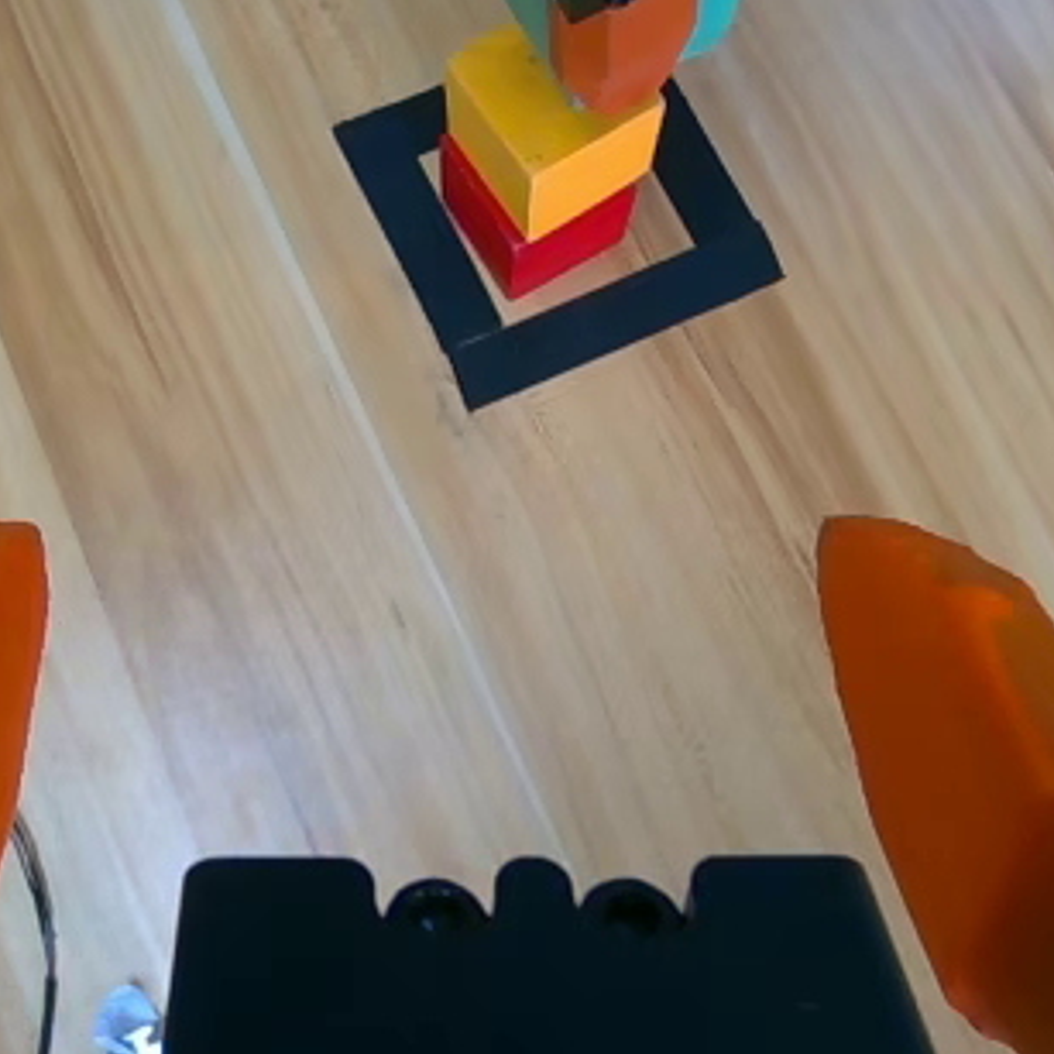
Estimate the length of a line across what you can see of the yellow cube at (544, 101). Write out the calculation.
Real size ≈ 5.2 cm
Endpoints: (495, 34), (613, 194)
Apparent size = √((613 - 495)² + (194 - 34)²) = 199 px
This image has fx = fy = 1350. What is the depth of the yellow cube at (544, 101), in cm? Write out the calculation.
Depth = focal length × real size / apparent size = 1350 × 5.2 / 199 = 35.3 cm
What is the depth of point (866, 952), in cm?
7.5
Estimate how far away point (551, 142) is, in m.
0.328
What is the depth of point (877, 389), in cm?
38.8
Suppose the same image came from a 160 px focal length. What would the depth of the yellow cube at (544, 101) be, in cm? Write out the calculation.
Depth = focal length × real size / apparent size = 160 × 5.2 / 199 = 4.2 cm
